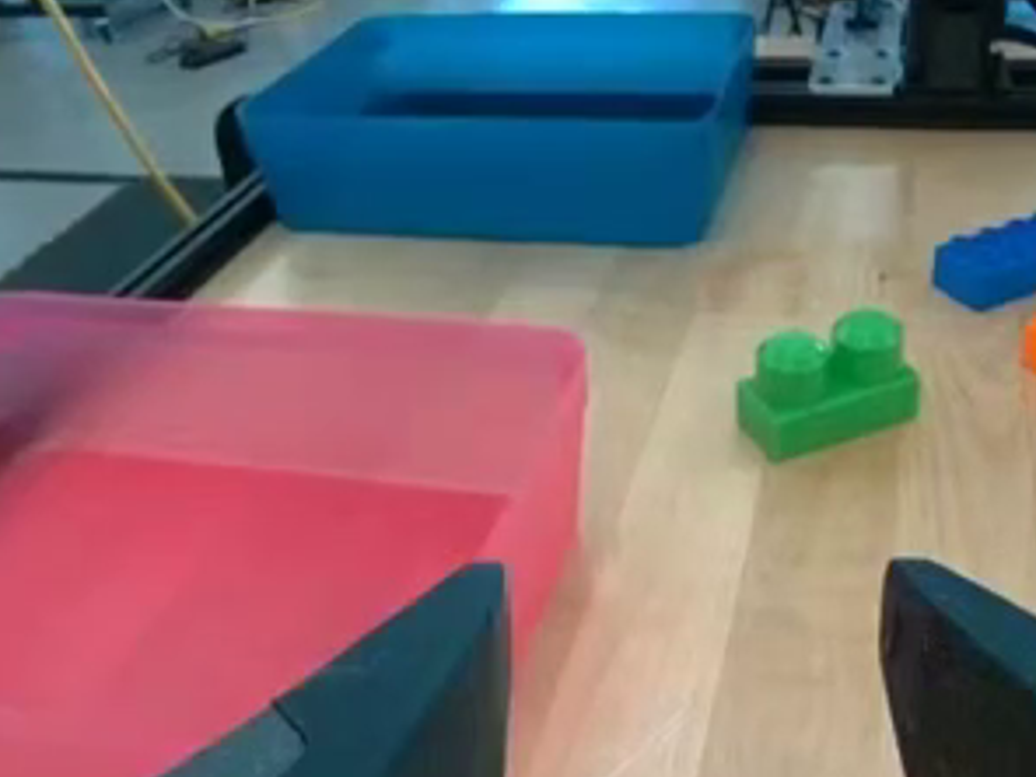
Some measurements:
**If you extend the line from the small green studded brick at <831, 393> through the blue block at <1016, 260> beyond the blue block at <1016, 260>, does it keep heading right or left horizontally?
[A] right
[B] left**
A

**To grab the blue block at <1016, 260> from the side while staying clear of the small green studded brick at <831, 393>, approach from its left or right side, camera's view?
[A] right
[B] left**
A

